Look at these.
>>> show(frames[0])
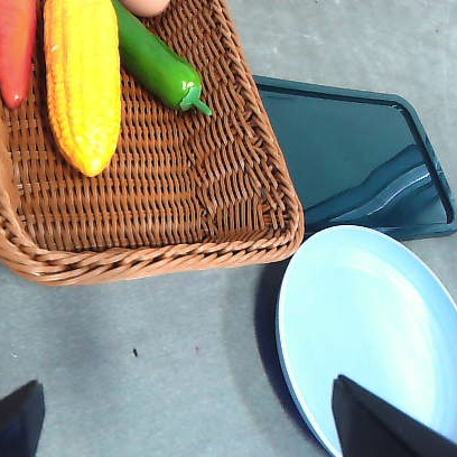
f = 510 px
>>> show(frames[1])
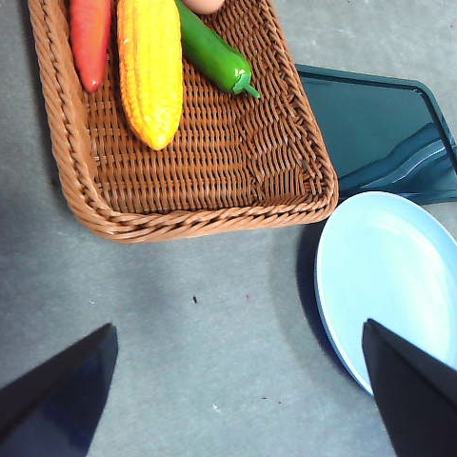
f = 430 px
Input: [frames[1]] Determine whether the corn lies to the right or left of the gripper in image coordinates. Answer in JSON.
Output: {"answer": "left"}
